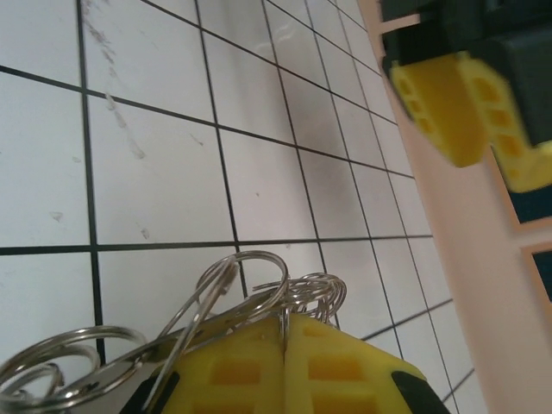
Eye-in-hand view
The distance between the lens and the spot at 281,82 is 37.1 cm.
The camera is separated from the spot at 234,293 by 24.1 cm.
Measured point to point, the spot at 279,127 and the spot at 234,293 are 17.7 cm apart.
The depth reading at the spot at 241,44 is 34.1 cm.
